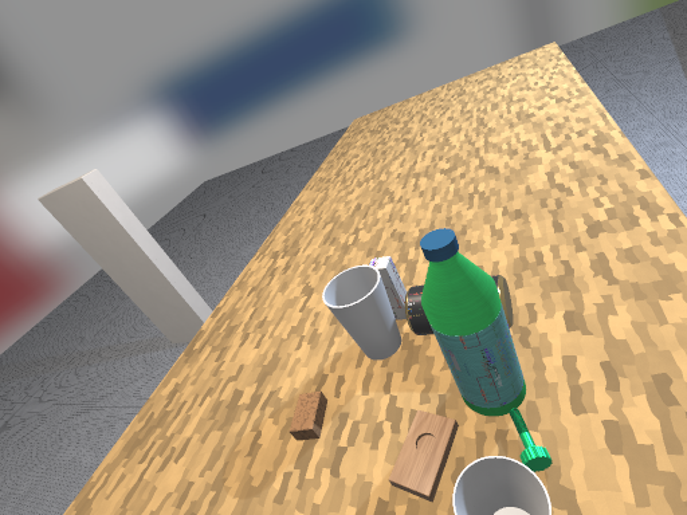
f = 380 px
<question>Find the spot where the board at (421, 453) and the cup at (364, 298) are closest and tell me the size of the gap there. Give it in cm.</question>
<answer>10.1 cm.</answer>
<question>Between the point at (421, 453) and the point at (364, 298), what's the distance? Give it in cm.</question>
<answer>17.3 cm.</answer>
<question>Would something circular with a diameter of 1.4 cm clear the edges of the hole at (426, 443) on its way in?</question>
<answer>Yes.</answer>
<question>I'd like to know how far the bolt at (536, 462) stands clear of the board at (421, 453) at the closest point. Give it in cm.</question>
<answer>5.3 cm.</answer>
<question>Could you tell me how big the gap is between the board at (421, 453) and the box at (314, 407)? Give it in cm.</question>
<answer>11.0 cm.</answer>
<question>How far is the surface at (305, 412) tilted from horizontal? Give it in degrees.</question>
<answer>0 degrees.</answer>
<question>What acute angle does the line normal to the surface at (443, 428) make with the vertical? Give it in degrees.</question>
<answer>1 degree.</answer>
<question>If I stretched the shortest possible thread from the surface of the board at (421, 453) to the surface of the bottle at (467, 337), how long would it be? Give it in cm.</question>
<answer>2.3 cm.</answer>
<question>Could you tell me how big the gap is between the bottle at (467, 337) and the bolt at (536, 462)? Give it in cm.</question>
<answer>0.7 cm.</answer>
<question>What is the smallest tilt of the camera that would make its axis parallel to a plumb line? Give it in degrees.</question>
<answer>61 degrees.</answer>
